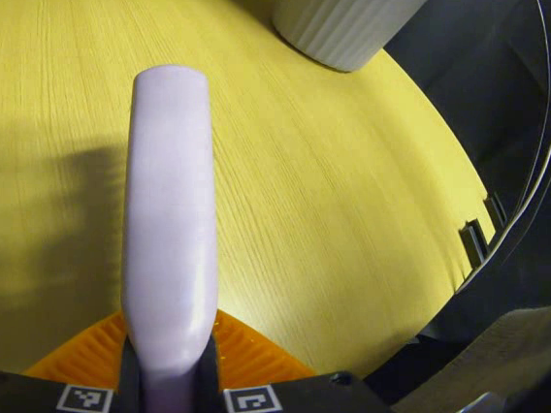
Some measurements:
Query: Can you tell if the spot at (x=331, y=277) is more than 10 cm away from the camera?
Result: yes
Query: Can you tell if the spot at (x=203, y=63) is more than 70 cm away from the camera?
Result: no
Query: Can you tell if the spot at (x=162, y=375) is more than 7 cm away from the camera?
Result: yes
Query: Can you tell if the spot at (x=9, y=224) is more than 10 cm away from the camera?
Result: yes
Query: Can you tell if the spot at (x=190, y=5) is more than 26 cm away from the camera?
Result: yes
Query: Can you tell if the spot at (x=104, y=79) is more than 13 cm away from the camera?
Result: yes
